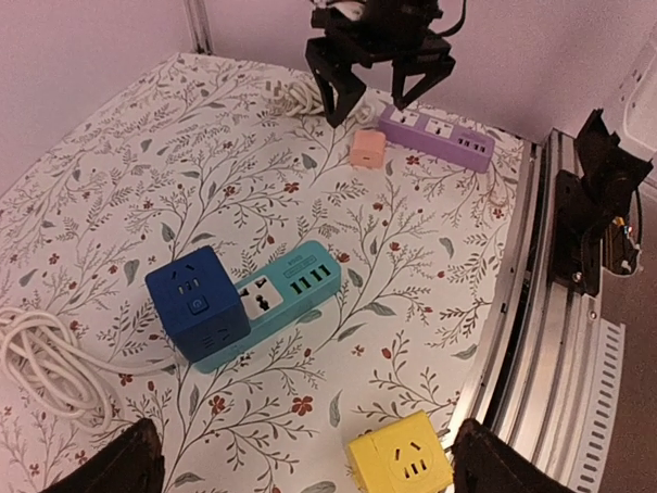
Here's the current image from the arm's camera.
(1) With x increasing rightward in the image, would sorting the list [the yellow cube socket, the teal power strip seen at (301,279)] by descending x leave it unchanged?
Solution: yes
(2) If you widened the canvas to add room next to the teal power strip seen at (301,279) on the side away from the yellow cube socket, which edge would you extend, left or right?
Solution: left
(3) If you push the pink plug sideways from its left side, as seen from the camera, does it move away from the gripper or toward the gripper?
Solution: away from the gripper
(4) If the teal power strip seen at (301,279) were perfectly sharp in this shot, would any blur on the yellow cube socket come from it being behind the focus or in front of the focus?
Solution: in front of the focus
(5) To slide the purple power strip seen at (465,147) away from the centre of the photo, which side of it should you push on, left or right?
Solution: left
